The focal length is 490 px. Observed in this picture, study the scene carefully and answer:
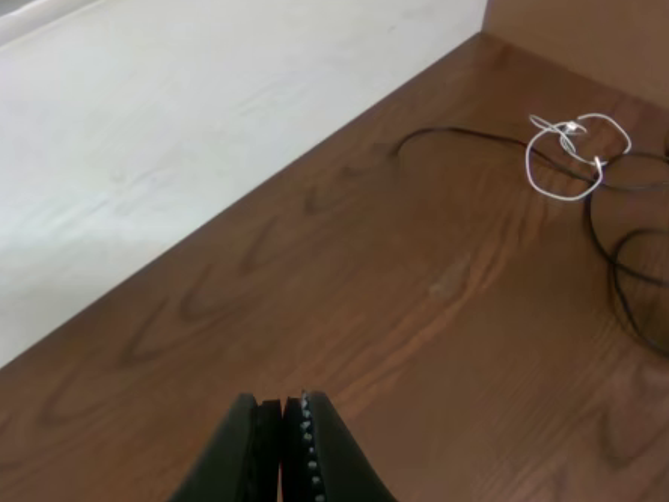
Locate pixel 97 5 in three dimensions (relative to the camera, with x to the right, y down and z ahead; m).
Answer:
(-0.220, -0.228, 0.427)

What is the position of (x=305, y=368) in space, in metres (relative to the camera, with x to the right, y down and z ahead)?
(-0.037, 0.142, 0.593)

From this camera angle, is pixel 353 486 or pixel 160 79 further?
pixel 160 79

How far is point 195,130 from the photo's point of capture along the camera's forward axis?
0.600 meters

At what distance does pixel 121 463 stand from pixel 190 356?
142mm

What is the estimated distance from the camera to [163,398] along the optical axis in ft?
1.862

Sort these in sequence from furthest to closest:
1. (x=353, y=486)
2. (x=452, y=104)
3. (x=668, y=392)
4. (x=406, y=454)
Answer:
(x=452, y=104)
(x=668, y=392)
(x=406, y=454)
(x=353, y=486)

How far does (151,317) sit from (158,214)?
138 millimetres

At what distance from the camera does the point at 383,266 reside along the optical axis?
679 millimetres

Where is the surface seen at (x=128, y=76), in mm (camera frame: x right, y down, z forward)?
(-216, -184, 490)

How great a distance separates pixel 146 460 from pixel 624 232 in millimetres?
681

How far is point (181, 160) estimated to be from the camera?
61.3 centimetres

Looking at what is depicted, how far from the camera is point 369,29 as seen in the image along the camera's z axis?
747 mm

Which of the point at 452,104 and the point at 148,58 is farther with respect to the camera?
the point at 452,104

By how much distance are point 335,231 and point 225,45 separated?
0.291 m

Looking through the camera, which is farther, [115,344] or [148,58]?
[115,344]

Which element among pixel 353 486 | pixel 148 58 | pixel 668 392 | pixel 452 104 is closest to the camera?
pixel 353 486

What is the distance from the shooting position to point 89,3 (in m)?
0.422

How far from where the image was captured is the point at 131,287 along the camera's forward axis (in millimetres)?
657

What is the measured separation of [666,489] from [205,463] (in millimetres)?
613

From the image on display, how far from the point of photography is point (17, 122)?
16.91 inches

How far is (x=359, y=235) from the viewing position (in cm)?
70.8

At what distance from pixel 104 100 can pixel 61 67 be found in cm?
5.8
